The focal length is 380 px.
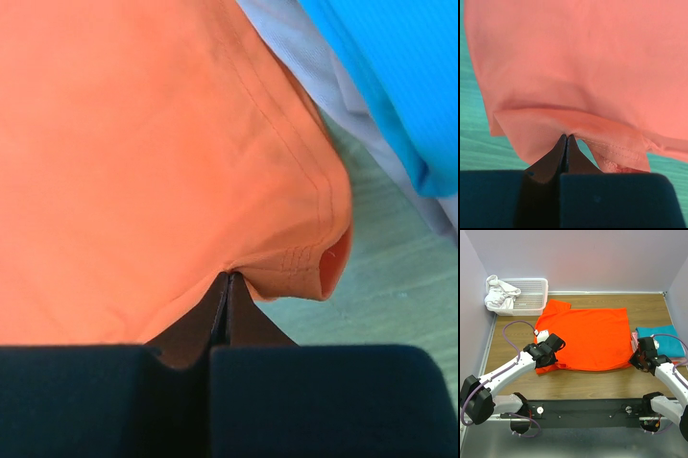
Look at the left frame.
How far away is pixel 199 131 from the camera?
18.4 centimetres

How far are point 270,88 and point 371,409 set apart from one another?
0.154 meters

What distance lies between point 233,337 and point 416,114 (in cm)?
6.0

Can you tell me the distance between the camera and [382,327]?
184 millimetres

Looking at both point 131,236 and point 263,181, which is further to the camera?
point 131,236

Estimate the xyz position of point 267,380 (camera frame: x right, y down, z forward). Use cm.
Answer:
(0.3, 1.3, 3.2)

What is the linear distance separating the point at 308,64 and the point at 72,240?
175 mm

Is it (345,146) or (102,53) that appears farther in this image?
(102,53)

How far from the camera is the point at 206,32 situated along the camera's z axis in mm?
167

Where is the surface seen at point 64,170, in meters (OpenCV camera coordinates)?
(-0.096, -0.034, 0.223)

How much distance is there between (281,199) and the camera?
0.176 metres

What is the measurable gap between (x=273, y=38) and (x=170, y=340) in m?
0.124

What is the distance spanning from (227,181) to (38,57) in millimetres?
123

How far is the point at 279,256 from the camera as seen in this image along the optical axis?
0.142 meters

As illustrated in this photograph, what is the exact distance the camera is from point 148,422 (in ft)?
0.134

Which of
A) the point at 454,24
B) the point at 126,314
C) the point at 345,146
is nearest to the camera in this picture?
the point at 454,24

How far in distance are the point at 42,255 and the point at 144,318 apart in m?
0.082

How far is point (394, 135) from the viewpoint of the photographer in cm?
9.6

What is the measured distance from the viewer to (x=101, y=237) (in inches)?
9.07

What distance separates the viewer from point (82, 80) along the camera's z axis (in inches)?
7.82

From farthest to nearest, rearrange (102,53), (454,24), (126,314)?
(126,314) → (102,53) → (454,24)

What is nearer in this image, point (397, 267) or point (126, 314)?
point (397, 267)

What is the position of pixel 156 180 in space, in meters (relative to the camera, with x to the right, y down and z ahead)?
(-0.038, -0.026, 0.203)
